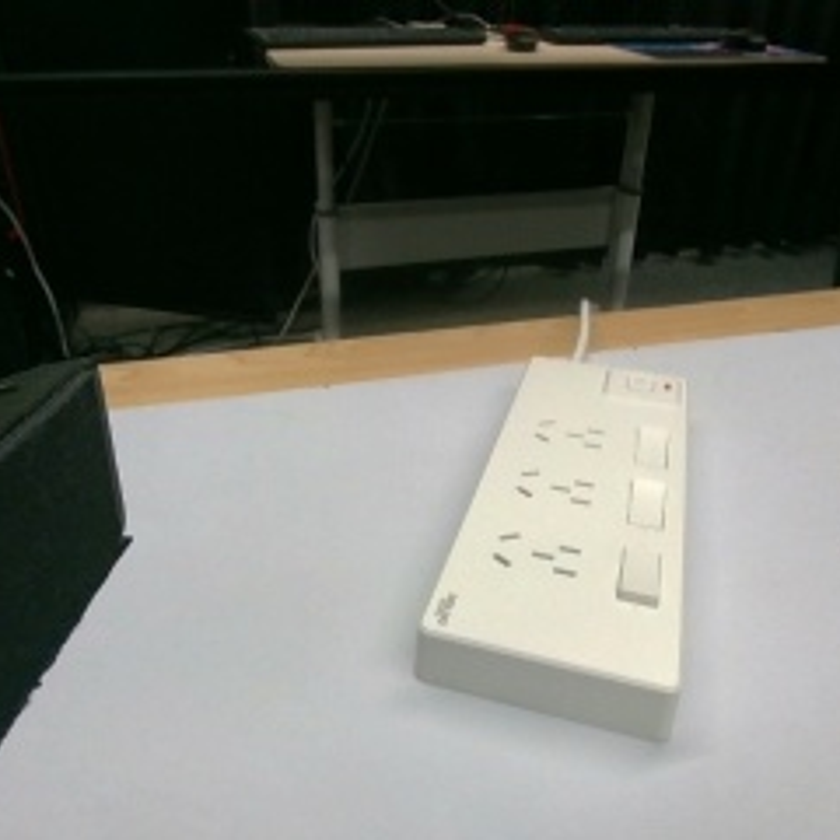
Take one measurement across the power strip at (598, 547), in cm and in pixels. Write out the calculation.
True size ≈ 8.4 cm
Endpoints: (462, 525), (680, 561)
Apparent size = √((680 − 462)² + (561 − 525)²) = 221 px
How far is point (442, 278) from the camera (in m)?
2.391
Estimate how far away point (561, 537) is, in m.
0.297
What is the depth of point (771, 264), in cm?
263.4
